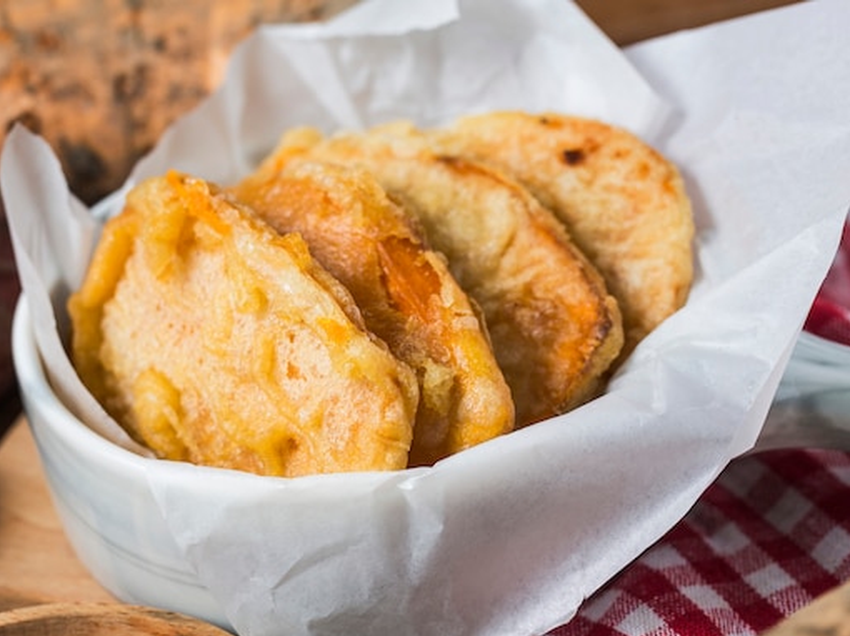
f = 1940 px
- distance from camera to the spot at (x=412, y=392) (inches): 13.5
- estimated depth of the golden fried tempura piece at (x=494, y=260) (inches): 15.1
- camera-nearest of the spot at (x=544, y=42) and the spot at (x=462, y=521): spot at (x=462, y=521)
- the spot at (x=527, y=272) distance to camera (inches): 15.0
- the wooden cutting board at (x=5, y=540) depth from viewpoint (inches): 16.5
